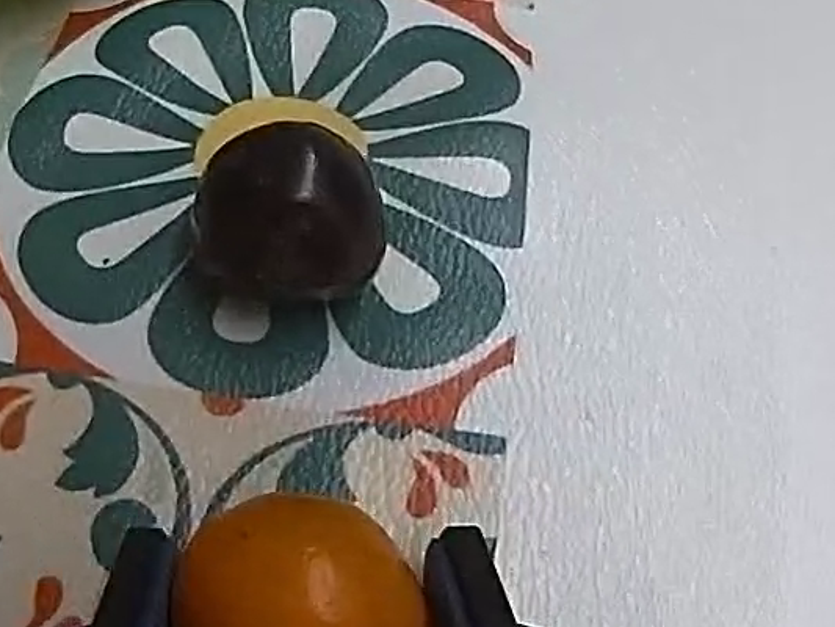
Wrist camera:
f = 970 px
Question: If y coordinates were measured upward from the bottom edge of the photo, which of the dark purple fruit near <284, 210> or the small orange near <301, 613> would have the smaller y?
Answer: the small orange

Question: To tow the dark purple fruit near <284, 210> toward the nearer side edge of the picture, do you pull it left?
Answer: yes

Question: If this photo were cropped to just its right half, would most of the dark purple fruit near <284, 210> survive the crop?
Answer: no

